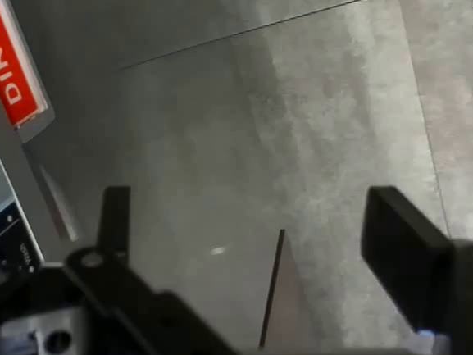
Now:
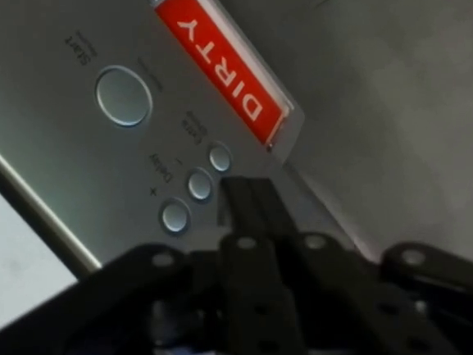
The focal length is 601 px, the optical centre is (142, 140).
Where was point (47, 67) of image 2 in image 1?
out of view
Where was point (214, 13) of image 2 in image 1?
[4, 12]
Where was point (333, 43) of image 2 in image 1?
[125, 106]
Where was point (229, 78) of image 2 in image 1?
[0, 65]
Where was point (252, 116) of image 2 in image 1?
[11, 100]
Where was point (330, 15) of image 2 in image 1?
[129, 81]
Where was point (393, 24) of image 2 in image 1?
[176, 105]
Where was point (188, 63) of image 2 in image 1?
out of view
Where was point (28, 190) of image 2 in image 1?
out of view
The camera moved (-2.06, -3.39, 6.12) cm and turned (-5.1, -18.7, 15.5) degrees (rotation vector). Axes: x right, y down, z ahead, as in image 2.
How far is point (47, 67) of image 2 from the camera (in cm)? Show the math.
Same point in image 1: out of view, so can't triangulate
Depth ≈ 19.2 cm
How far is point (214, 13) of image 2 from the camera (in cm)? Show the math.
Same point in image 1: (4, 12)
Lens distortion: small
Corrected for the turn = (4, 12) rotated by (5.1, 18.7, -15.5) degrees = (164, -25)
Parallax in x = 164 - 214 = -50 px
Pixels from centre = 164 - 142 = 22 px
Depth = (focal length × move right - pixels from centre × move ahead) / parallax = (601 × (-2.06) - 22 × 6.12) / (-50) = (-1238.06 - 134.64) / (-50) = -1372.7 / (-50) = 27.5 cm
